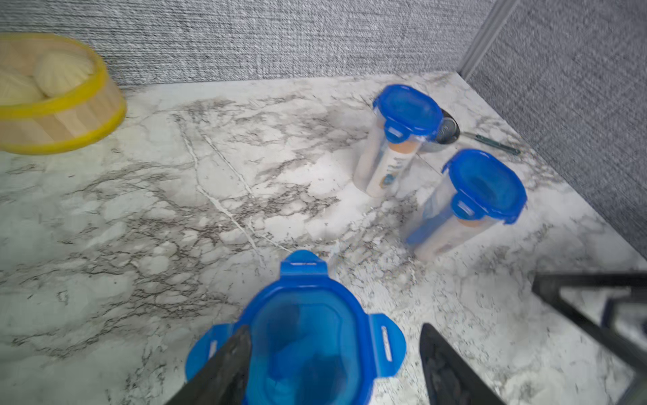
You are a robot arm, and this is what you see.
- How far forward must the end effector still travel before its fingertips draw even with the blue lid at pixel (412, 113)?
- Approximately 231 mm.
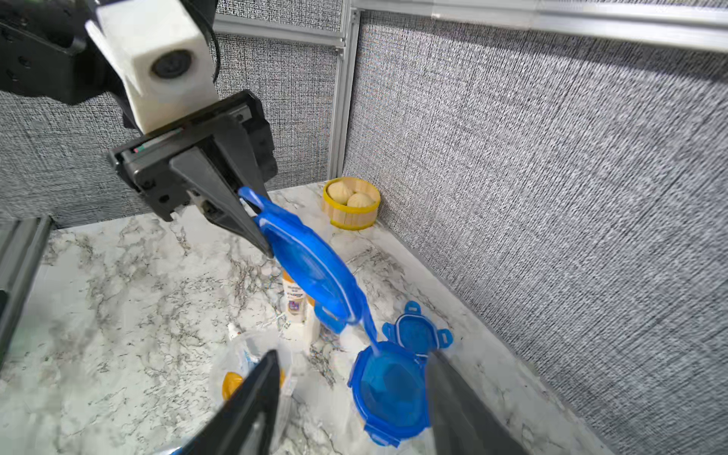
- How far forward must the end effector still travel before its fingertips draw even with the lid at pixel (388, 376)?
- Approximately 118 mm.
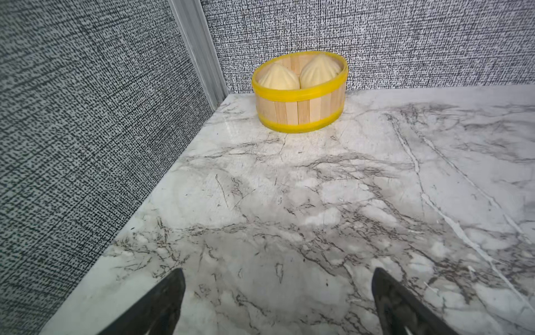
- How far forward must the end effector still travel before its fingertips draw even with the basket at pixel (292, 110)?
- Approximately 218 mm.
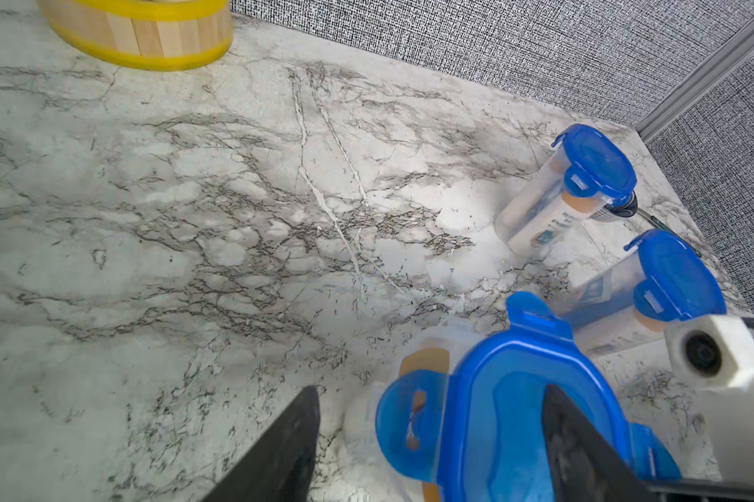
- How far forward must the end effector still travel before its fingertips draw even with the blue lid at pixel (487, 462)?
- Approximately 6 mm.
